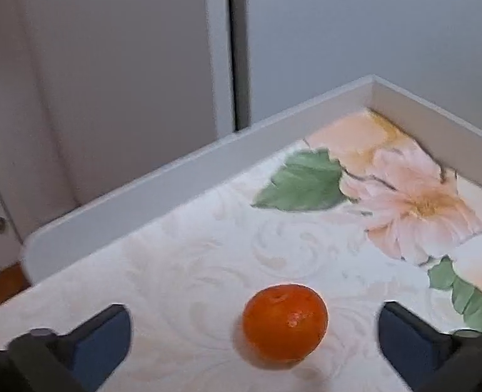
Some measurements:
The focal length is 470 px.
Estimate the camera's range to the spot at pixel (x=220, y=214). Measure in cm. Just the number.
28.4

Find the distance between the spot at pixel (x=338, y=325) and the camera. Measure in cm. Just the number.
22.4

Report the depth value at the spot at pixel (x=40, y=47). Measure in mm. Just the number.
850

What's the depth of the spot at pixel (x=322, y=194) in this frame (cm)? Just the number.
29.7

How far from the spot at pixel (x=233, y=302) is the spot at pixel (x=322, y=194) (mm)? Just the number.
99

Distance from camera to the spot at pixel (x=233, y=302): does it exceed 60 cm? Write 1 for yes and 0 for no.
0

